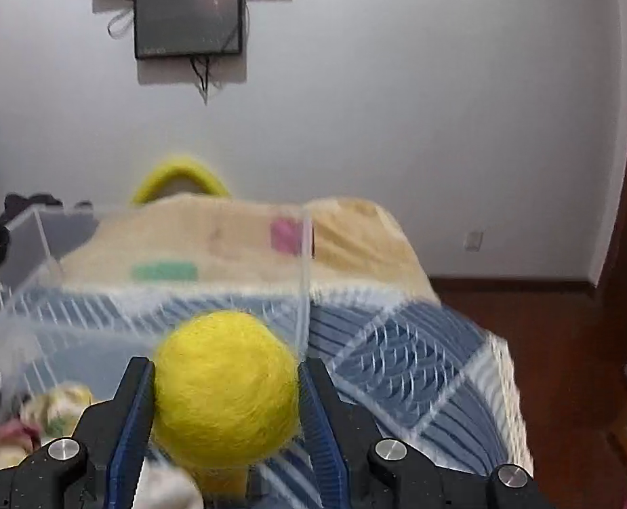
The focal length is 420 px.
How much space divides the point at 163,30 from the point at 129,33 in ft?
0.541

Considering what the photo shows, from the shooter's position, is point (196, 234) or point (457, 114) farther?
point (457, 114)

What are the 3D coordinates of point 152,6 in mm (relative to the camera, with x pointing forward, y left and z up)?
(1234, 524, 903)

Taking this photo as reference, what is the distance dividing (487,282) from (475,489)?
80.33 inches

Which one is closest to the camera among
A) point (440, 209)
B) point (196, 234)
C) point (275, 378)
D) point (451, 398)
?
point (275, 378)

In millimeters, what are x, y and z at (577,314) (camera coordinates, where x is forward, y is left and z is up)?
(1838, -1389, -282)

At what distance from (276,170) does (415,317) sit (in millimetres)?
1371

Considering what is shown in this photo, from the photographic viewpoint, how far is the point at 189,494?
0.532 feet

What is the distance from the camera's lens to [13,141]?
139.5cm

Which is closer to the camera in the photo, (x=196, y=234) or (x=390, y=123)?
(x=196, y=234)

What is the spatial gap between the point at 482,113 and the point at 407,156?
403mm

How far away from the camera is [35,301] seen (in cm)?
31.6

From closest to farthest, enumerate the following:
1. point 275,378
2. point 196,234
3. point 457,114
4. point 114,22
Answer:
1. point 275,378
2. point 196,234
3. point 114,22
4. point 457,114

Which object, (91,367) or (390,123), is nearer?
(91,367)

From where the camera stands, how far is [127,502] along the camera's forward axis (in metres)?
0.066

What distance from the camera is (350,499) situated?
6.9 centimetres

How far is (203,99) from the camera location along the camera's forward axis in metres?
1.469

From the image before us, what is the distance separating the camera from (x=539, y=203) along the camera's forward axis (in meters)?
1.810

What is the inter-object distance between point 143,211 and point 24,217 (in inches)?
20.62

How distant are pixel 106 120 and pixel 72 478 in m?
1.673

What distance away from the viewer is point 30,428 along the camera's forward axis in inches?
6.24

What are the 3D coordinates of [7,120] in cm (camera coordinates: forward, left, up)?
(135.5, 125.2, 59.3)

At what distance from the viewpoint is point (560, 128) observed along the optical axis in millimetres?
1667
